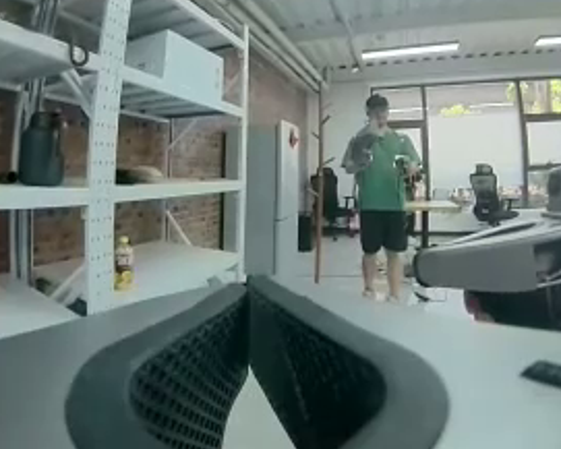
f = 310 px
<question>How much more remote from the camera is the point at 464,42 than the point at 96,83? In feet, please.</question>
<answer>10.3 feet</answer>
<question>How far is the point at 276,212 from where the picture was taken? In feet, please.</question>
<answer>8.6 feet</answer>
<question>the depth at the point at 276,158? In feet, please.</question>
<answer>8.4 feet</answer>
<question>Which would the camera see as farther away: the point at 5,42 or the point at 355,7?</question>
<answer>The point at 355,7</answer>
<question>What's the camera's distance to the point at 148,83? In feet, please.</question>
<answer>3.3 feet</answer>
